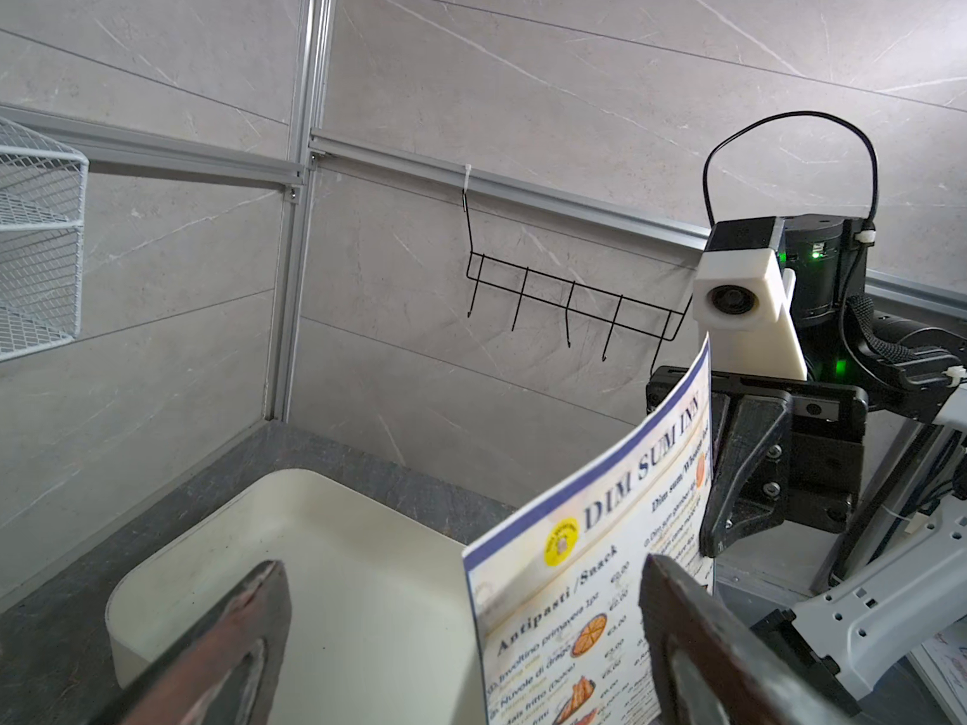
Tell me which way, left or right, the TCP should go for the upright menu at (553, 615).

right

Forward gap along the gripper's pointing direction between gripper tips and the upright menu at (553, 615)? Measure in centimeters. Leave out the unit.

1.5

Wrist camera view: which way, up or down, to aim the gripper at the upright menu at (553, 615)?

down

